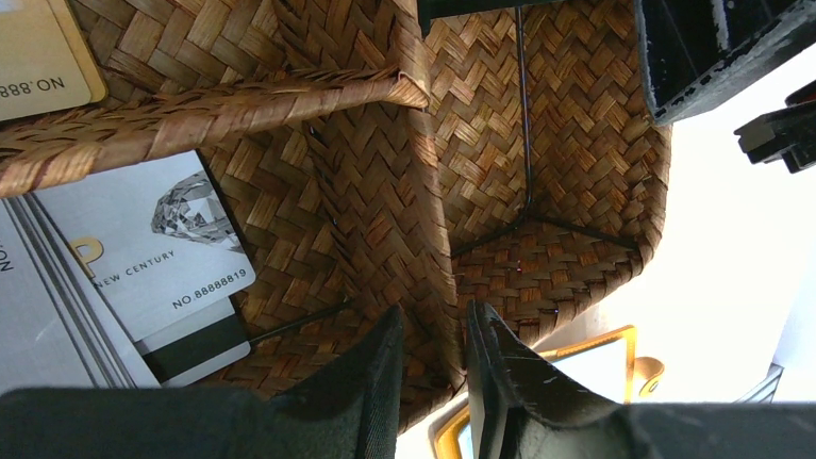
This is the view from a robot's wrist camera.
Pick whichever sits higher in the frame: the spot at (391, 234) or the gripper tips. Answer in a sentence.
The spot at (391, 234) is higher in the frame.
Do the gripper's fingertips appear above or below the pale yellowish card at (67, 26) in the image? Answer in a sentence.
The gripper's fingertips appear below the pale yellowish card at (67, 26) in the image.
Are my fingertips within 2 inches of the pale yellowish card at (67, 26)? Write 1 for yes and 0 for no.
0
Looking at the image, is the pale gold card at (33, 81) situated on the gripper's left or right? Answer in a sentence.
For alignment with the pale gold card at (33, 81), the direction of travel is left.
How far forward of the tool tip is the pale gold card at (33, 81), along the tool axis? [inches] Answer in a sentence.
Along the gripper's pointing direction, the pale gold card at (33, 81) lies ahead of the fingertips by 1.1 inches.
